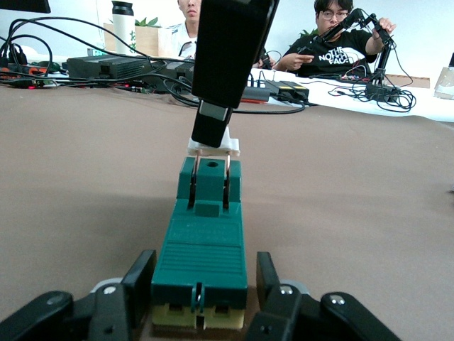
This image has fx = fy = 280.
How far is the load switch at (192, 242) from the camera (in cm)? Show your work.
Actual size ≈ 4.2 cm
Opposite edges: (163, 242), (244, 242)
Apparent size = 244 - 163 = 81 px
Distance = focal length · actual size / apparent size = 280 · 4.2 / 81 = 14.5 cm
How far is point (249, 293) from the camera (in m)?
0.154
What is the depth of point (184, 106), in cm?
52.7
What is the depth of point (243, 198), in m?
0.244
